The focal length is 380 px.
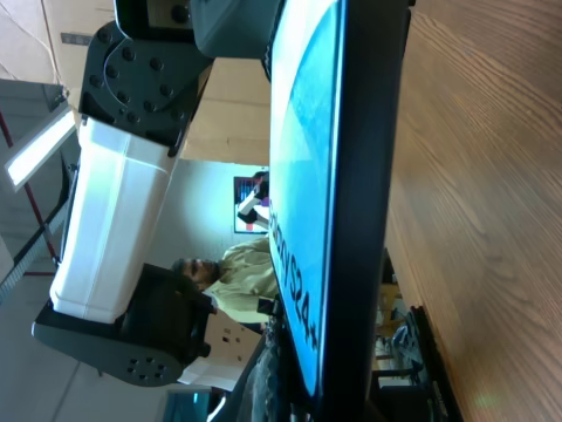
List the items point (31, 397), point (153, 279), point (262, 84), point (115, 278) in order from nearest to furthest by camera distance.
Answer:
point (115, 278) → point (153, 279) → point (262, 84) → point (31, 397)

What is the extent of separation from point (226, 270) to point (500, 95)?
1794 millimetres

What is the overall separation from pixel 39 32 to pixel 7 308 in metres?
3.490

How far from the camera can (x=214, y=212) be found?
3616 mm

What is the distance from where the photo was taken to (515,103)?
0.377 m

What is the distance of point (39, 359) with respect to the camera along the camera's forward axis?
3445 mm

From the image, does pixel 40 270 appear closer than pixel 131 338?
No

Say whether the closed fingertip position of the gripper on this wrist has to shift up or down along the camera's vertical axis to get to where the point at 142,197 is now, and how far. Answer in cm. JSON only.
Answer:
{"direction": "up", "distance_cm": 4.3}

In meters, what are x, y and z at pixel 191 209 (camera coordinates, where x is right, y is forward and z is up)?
(-0.827, 3.628, 0.017)

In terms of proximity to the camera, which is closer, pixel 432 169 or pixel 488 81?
pixel 488 81

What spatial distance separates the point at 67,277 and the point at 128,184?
100 mm

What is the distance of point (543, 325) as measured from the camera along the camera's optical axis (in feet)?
1.055

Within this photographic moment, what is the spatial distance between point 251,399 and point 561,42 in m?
0.396

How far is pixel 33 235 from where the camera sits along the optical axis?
139.07 inches

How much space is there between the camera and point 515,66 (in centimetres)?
38.0

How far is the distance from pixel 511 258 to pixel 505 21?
0.263 meters

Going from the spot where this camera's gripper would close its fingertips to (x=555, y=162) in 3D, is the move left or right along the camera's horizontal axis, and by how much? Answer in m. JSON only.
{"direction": "right", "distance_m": 0.237}

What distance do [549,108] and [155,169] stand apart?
0.342 metres

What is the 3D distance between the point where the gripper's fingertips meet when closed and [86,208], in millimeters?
225

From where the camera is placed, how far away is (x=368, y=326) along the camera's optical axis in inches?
2.51

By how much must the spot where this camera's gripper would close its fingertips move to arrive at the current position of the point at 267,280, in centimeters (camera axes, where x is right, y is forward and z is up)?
(-7.2, 183.6, -31.6)

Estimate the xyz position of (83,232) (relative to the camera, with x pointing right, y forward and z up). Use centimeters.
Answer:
(-13.8, 27.8, -1.5)

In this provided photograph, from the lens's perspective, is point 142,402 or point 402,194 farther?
point 142,402

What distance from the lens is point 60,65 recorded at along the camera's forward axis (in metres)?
0.744

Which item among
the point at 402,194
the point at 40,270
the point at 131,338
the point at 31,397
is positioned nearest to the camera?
the point at 131,338

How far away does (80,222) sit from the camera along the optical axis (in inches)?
10.76

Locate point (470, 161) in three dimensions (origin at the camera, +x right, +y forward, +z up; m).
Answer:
(0.239, 0.462, 0.063)
